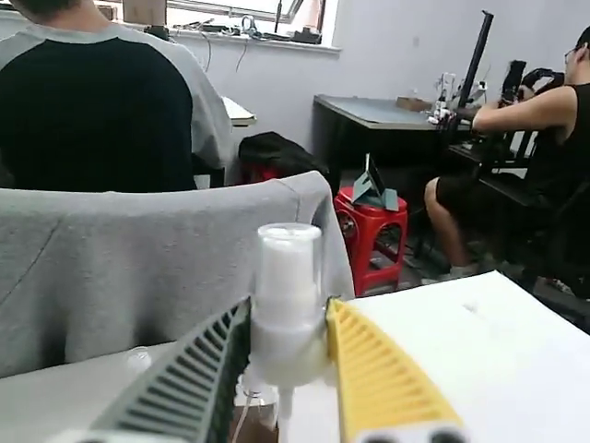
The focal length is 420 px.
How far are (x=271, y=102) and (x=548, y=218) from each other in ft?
4.580

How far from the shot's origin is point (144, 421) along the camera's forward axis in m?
0.077

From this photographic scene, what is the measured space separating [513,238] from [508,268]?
13.5cm

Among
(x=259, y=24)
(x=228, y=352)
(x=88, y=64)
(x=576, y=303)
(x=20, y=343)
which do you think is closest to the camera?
(x=228, y=352)

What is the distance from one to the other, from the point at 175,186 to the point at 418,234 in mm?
1742

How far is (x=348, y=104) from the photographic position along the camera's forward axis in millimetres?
2210

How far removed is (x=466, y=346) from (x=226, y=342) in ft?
1.784

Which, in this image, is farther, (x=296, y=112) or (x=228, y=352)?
(x=296, y=112)

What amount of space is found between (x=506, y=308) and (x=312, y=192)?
0.388 m

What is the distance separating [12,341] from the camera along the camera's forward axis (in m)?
0.421

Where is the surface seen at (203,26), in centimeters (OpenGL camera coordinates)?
(-41.0, 88.0, -186.7)

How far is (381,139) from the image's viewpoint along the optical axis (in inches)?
84.75

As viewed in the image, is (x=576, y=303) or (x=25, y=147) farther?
(x=576, y=303)

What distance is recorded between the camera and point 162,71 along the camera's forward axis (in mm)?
654

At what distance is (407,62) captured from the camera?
8.030 ft

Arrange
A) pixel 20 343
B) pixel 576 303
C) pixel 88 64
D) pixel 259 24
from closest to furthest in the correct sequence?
pixel 20 343 < pixel 88 64 < pixel 576 303 < pixel 259 24

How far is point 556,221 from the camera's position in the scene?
5.168 ft

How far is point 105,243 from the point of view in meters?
0.403

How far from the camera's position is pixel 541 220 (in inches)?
63.44

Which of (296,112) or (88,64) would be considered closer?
(88,64)

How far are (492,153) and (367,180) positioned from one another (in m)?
0.590

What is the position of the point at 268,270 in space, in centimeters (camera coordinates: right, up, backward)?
(-0.7, -1.3, -11.4)

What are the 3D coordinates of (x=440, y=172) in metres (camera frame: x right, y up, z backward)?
(0.777, 0.275, -2.235)
